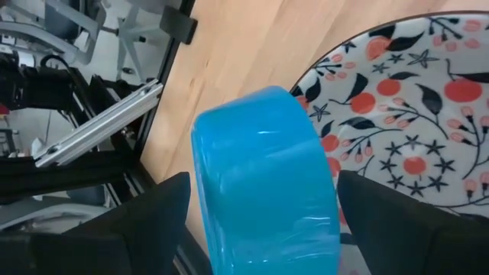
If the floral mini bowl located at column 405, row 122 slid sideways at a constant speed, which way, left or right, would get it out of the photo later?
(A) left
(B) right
(A)
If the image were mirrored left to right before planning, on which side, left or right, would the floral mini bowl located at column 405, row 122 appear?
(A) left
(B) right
(A)
